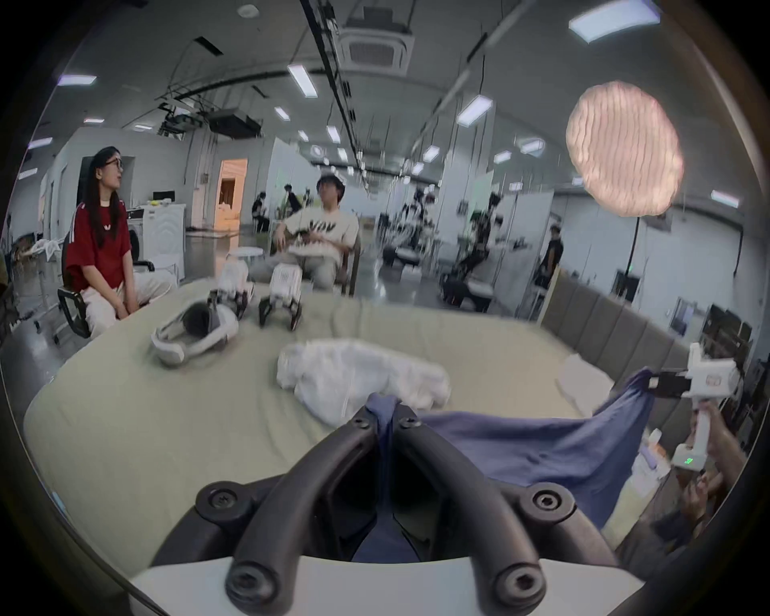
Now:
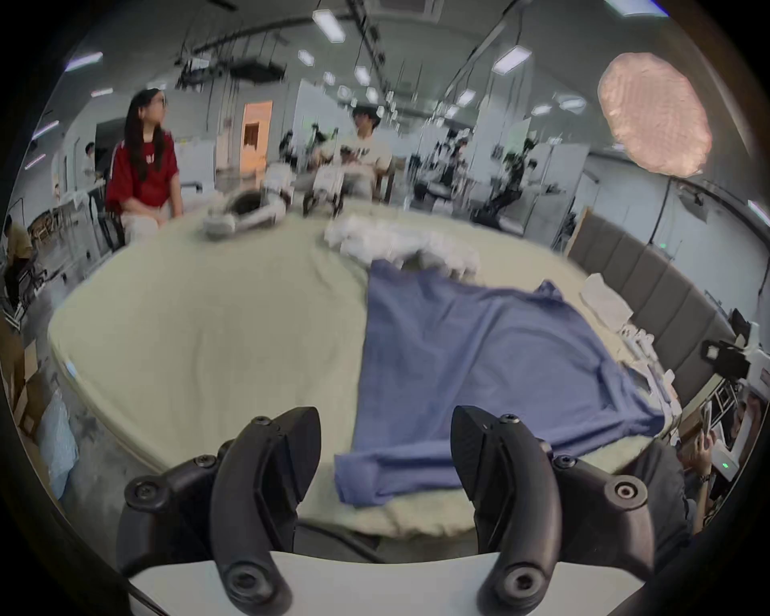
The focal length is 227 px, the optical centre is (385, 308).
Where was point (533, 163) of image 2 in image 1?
[499, 219]
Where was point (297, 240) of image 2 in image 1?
[249, 374]
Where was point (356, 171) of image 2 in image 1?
[320, 253]
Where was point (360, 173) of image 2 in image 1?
[324, 255]
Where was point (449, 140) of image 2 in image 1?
[416, 201]
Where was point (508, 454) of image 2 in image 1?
on the gripper
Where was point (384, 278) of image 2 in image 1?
hidden
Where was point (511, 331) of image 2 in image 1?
hidden
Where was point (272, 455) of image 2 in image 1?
on the gripper
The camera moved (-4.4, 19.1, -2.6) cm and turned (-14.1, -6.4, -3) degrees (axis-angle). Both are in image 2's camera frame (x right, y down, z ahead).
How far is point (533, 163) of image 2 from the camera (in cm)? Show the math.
In image 1: (499, 219)
Lens distortion: too large to triangulate
Estimated depth ~ 188.9 cm
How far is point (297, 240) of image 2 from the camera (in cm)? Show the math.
In image 1: (249, 374)
Lens distortion: too large to triangulate
Estimated depth ~ 53.2 cm
